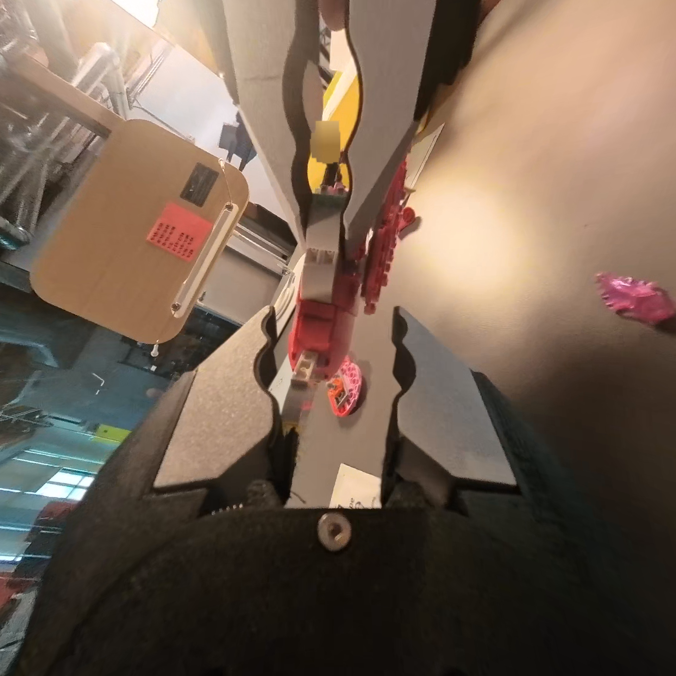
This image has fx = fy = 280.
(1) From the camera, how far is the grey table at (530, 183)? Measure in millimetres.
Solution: 174 mm
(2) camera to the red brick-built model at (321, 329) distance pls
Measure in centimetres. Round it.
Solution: 14 cm
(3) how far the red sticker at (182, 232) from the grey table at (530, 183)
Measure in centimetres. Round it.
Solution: 50 cm
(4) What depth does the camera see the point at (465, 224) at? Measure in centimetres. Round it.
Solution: 21 cm
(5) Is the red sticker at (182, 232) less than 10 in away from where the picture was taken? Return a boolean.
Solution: false
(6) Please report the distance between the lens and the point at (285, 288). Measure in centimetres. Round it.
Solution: 60 cm
